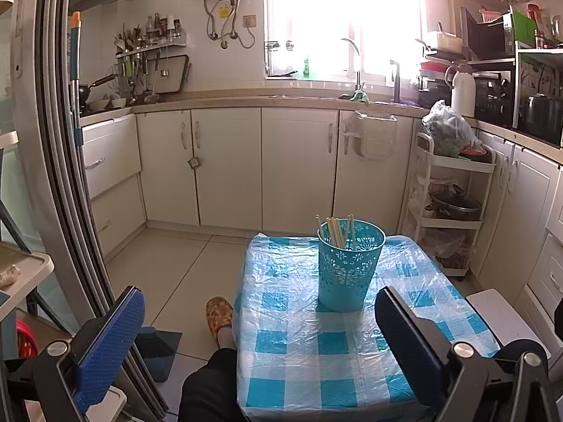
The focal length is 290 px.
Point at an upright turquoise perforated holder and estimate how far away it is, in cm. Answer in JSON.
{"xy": [347, 266], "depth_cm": 48.1}
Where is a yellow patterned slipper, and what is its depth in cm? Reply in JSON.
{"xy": [220, 315], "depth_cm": 92.7}
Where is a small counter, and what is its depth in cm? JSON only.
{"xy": [307, 371], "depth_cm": 40.7}
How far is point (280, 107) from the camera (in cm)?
128.4
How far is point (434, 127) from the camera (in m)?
0.980
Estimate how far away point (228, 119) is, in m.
1.354
